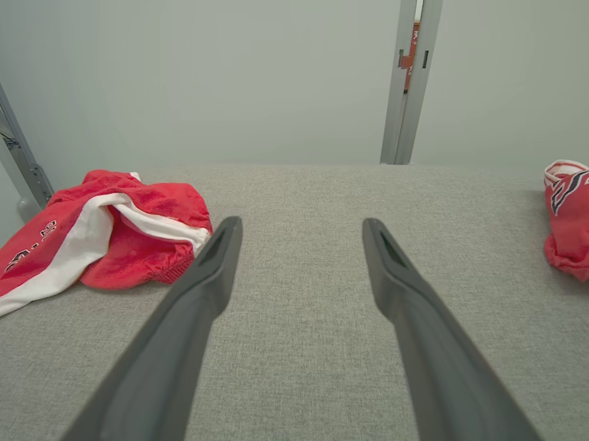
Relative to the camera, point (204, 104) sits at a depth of 70.4 centimetres.
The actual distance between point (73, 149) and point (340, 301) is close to 88.4 centimetres.
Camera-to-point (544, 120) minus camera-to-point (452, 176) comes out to 25.4 centimetres.
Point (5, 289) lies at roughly 25.4 centimetres from the camera.
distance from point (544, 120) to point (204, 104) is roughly 80.0 centimetres
